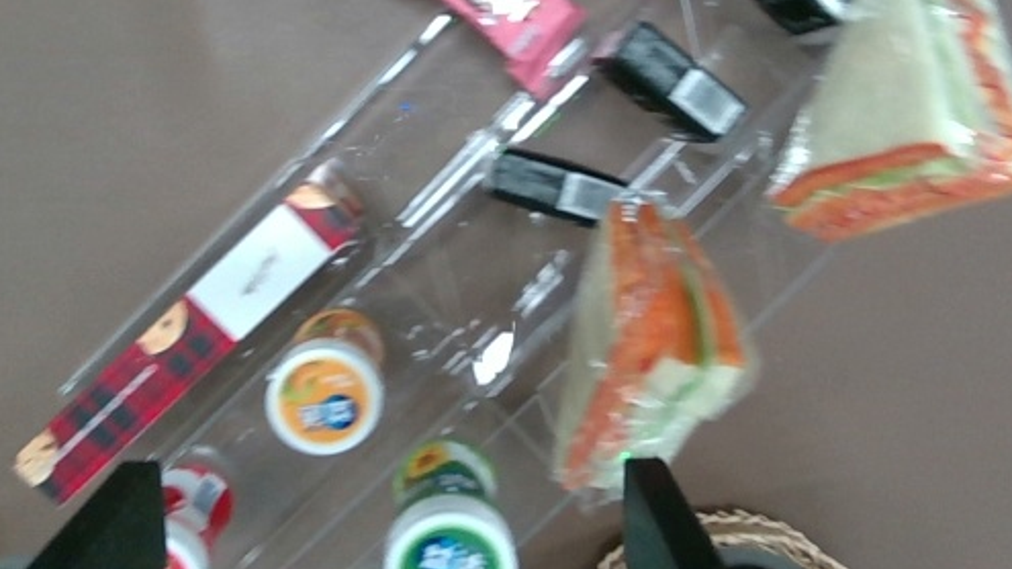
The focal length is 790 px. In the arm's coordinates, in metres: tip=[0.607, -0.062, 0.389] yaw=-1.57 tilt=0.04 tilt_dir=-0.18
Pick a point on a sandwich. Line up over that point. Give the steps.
Sandwich: pixel (923, 103)
Spot straight below the gripper: (435, 223)
Error right in the picture: about 0.200 m
Error up in the picture: about 0.071 m
Picture right, in the arm's axes = (cos(yaw), sin(yaw)) = (cos(-1.57), sin(-1.57)) = (0.001, -1.000)
Picture up, in the arm's axes = (-sin(yaw), cos(yaw)) = (1.000, 0.001)
Move = error right * picture right + error up * picture up = 0.200 * (0.001, -1.000) + 0.071 * (1.000, 0.001) = (0.071, -0.200) m
Goal = tip + move = (0.607, -0.062) + (0.071, -0.200) = (0.678, -0.262) m
Distance to move = sqrt(0.071^2 + (-0.200)^2) = 0.212 m
Lined up to begin with (within 0.02 m)? 0.212 >= 0.02, so no
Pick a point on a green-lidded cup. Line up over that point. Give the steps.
Green-lidded cup: pixel (452, 553)
Spot straight below the gripper: (435, 223)
Error right in the picture: about 0.008 m
Error up in the picture: about -0.112 m
Picture right, in the arm's axes = (cos(yaw), sin(yaw)) = (cos(-1.57), sin(-1.57)) = (0.001, -1.000)
Picture up, in the arm's axes = (-sin(yaw), cos(yaw)) = (1.000, 0.001)
Move = error right * picture right + error up * picture up = 0.008 * (0.001, -1.000) + (-0.112) * (1.000, 0.001) = (-0.112, -0.008) m
Goal = tip + move = (0.607, -0.062) + (-0.112, -0.008) = (0.495, -0.070) m
Distance to move = sqrt((-0.112)^2 + (-0.008)^2) = 0.112 m
Lined up to begin with (within 0.02 m)? 0.112 >= 0.02, so no
